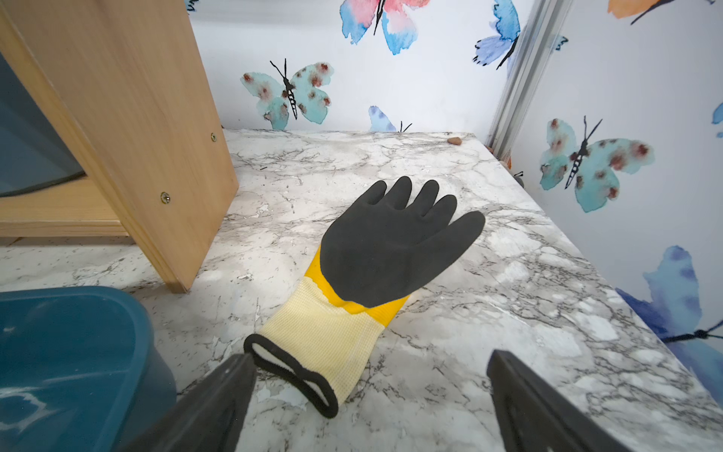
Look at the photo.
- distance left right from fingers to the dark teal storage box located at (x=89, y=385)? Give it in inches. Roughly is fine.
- 7 in left
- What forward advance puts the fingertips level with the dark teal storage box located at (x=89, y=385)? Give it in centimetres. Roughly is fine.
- around 3 cm
